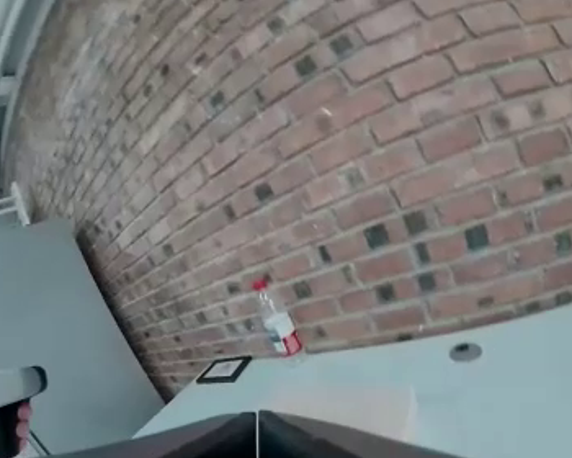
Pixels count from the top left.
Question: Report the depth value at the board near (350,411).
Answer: 0.340 metres

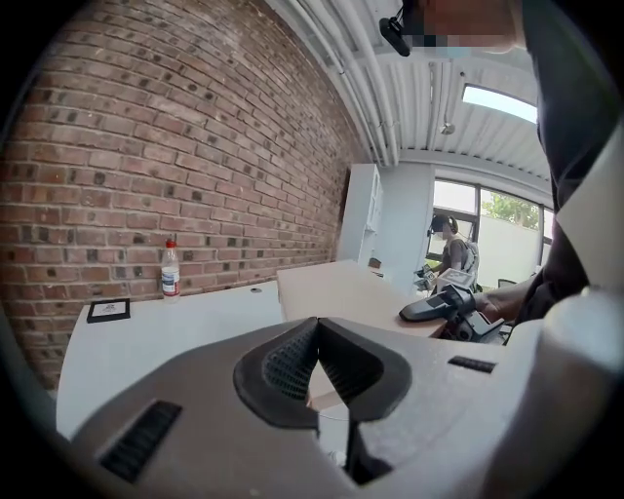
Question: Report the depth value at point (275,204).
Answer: 0.817 metres

